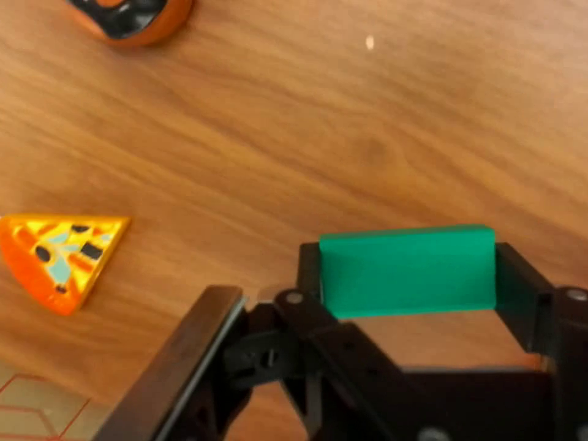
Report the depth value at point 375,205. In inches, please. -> Depth: 9.0 inches.
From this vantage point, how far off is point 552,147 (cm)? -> Around 20.4 centimetres.
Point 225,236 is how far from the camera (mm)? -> 251 millimetres, roughly.
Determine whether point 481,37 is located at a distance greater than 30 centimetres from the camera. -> no
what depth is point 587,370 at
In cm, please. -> 8.3 centimetres, roughly.
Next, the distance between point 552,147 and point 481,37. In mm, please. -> It comes to 62 millimetres.
